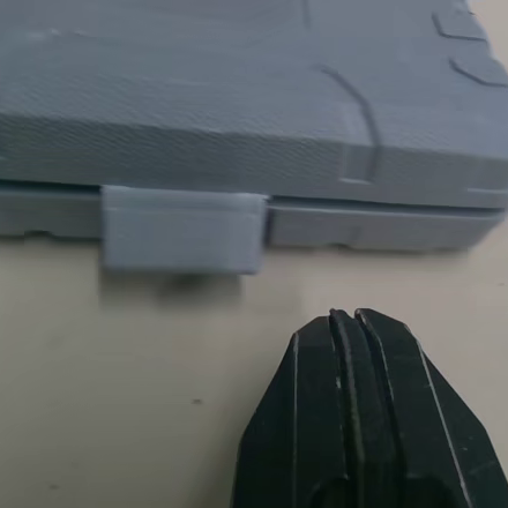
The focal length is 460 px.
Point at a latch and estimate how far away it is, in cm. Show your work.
Position in the image: (180, 230)
Endpoints: (102, 227), (263, 237)
Size in pixels = sqrt((263 - 102)^2 + (237 - 227)^2) = 161 px
Actual size: about 3.7 cm
Distance from the camera = focal length * actual size / size in pixels = 460 * 3.7 / 161 = 10.6 cm
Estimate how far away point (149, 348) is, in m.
0.111
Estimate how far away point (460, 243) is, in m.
0.142
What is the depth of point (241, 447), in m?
0.061
